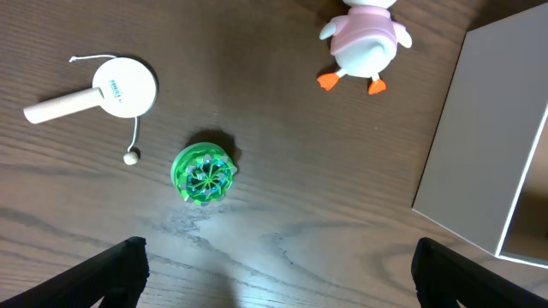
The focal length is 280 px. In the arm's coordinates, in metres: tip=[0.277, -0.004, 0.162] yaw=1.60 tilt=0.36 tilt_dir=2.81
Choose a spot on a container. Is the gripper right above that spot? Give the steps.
Container: pixel (487, 130)
Spot straight below the gripper: (251, 168)
Error right in the picture ≈ 0.195 m
Error up in the picture ≈ 0.038 m
Picture right, in the arm's axes = (cos(yaw), sin(yaw)) = (cos(1.60), sin(1.60)) = (-0.029, 1.000)
Picture up, in the arm's axes = (-sin(yaw), cos(yaw)) = (-1.000, -0.029)
Move = error right × picture right + error up × picture up = 0.195 × (-0.029, 1.000) + 0.038 × (-1.000, -0.029) = (-0.044, 0.194) m
New position = tip + move = (0.277, -0.004) + (-0.044, 0.194) = (0.233, 0.190) m
Distance to move = √((-0.044)² + 0.194²) = 0.199 m
Lined up (within 0.02 m)? 0.199 ≥ 0.02, so no
